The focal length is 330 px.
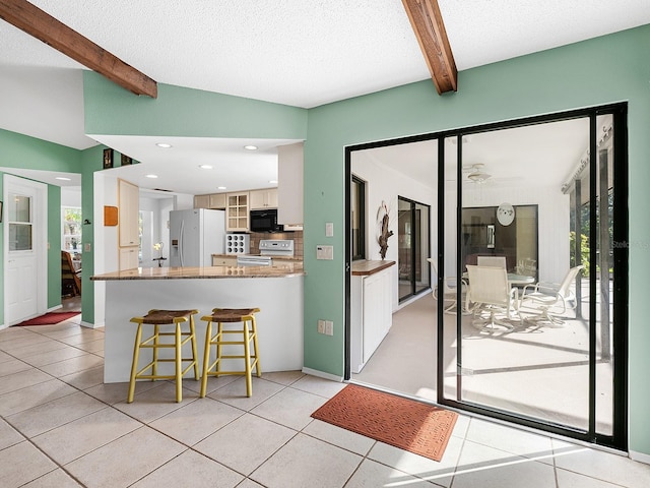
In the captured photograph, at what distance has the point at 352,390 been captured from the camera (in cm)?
273

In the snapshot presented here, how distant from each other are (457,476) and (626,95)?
7.52ft

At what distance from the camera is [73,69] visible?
8.30 feet

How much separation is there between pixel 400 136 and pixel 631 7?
1.37m

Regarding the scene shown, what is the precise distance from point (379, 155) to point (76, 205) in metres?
7.77

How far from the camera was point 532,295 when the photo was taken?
7.47 ft

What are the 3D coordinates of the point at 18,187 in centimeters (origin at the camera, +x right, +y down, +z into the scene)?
(-443, -81, 480)

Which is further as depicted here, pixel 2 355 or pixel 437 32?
pixel 2 355

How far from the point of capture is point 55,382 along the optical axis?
286cm

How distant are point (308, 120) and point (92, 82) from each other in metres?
1.76

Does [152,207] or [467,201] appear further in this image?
[152,207]

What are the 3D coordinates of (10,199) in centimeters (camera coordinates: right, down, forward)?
(-442, -62, 468)

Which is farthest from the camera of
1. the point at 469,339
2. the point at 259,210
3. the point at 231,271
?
the point at 259,210

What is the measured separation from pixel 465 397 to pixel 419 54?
2.42 metres

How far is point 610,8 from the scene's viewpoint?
1.69 meters

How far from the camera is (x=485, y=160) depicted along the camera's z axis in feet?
7.74

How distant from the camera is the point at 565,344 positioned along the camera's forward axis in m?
2.19

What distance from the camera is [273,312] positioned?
311cm

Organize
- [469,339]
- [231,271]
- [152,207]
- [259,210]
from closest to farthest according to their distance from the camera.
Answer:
1. [469,339]
2. [231,271]
3. [259,210]
4. [152,207]

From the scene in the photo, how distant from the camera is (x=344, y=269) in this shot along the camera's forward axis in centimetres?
289

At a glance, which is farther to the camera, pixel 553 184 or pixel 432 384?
pixel 432 384

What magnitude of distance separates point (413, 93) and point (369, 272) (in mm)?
1526

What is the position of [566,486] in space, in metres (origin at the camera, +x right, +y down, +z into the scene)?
(1.22, 1.23, 1.68)
